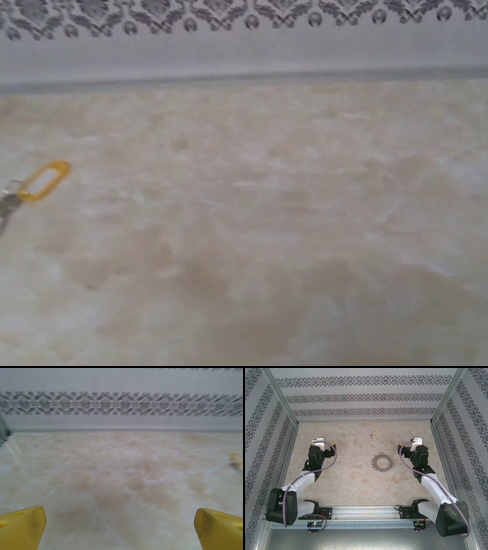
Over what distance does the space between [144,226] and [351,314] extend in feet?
0.53

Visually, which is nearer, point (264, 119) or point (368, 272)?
point (368, 272)

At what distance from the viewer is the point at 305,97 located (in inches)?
18.75

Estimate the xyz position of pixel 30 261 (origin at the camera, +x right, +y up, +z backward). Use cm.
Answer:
(-14.9, -5.5, -36.5)

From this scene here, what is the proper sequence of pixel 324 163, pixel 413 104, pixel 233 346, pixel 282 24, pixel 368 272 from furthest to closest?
pixel 282 24 > pixel 413 104 > pixel 324 163 > pixel 368 272 > pixel 233 346

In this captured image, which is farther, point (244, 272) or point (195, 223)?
point (195, 223)

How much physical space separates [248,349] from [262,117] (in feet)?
0.73

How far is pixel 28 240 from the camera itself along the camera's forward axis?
1.243 feet

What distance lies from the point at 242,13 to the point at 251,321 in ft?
1.00

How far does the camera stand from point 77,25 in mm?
514

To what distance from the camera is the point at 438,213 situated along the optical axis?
36.4cm

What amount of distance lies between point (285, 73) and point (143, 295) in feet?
0.93

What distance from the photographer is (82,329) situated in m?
0.32

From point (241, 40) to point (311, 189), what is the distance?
196 millimetres

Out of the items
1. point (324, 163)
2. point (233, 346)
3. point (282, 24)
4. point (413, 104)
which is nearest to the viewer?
point (233, 346)

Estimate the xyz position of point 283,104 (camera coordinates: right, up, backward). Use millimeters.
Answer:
(36, 70, -471)

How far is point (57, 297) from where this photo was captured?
34.1 cm

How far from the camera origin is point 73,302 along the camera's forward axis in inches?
13.28

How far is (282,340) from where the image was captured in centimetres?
30.4

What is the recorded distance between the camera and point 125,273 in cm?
34.9

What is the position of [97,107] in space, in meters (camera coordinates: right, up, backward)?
(-0.137, 0.070, -0.492)

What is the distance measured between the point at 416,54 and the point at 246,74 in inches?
6.64

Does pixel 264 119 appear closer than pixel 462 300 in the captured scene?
No
